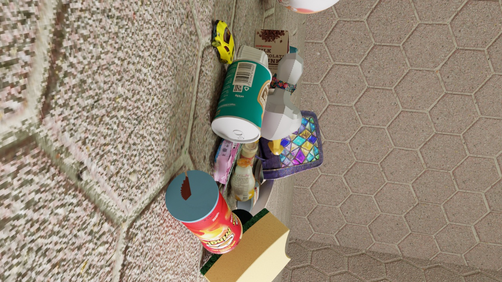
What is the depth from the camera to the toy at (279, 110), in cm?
94.2
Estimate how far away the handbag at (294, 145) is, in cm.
113.0
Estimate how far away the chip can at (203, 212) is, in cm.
62.3
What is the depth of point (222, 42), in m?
0.68
